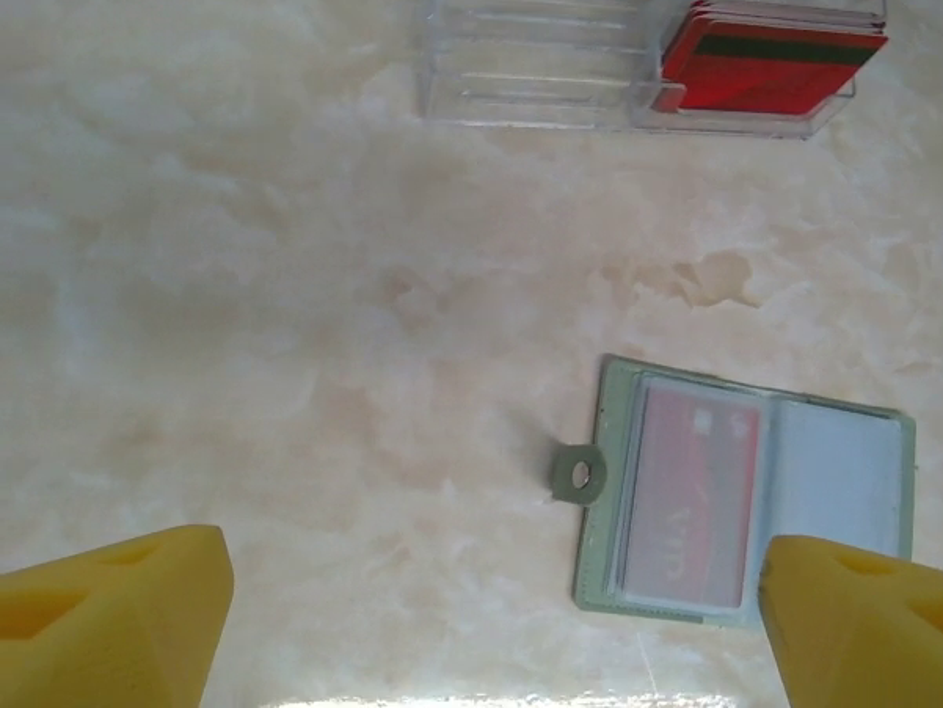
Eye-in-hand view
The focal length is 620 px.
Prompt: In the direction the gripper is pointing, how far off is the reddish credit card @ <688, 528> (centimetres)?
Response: 13

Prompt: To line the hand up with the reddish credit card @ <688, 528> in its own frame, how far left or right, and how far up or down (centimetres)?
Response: right: 8, down: 11

